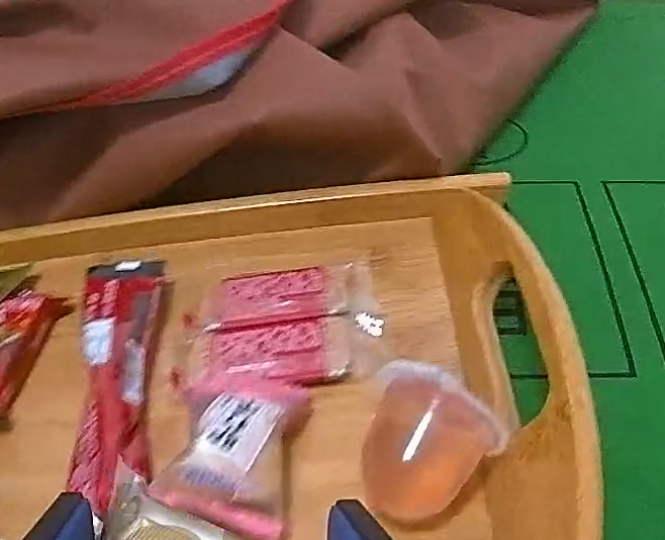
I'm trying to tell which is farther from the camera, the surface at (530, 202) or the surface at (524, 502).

surface at (530, 202)

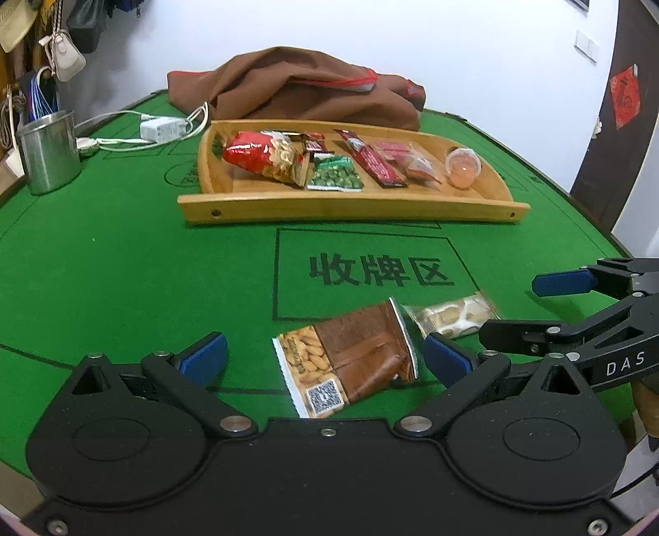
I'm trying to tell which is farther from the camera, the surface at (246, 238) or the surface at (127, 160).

surface at (127, 160)

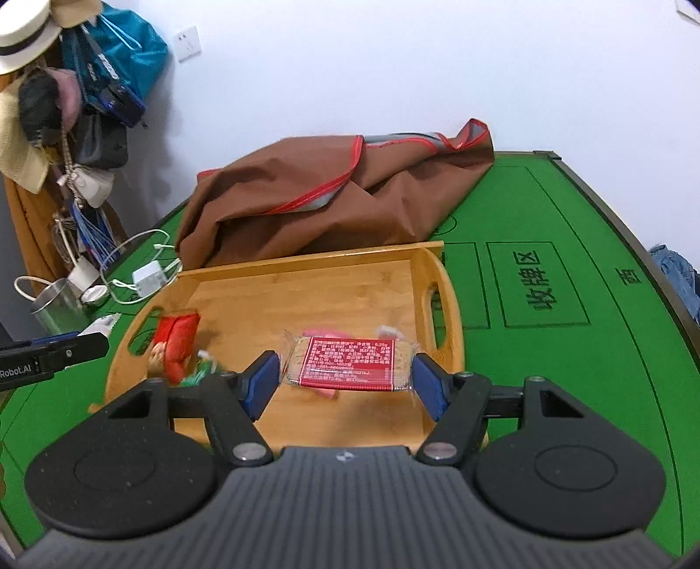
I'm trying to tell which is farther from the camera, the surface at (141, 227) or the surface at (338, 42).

surface at (141, 227)

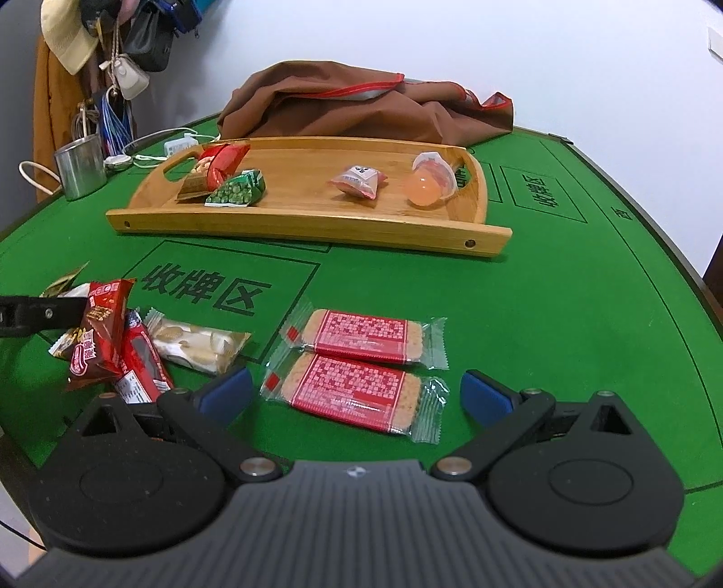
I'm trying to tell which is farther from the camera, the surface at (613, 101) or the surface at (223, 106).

surface at (223, 106)

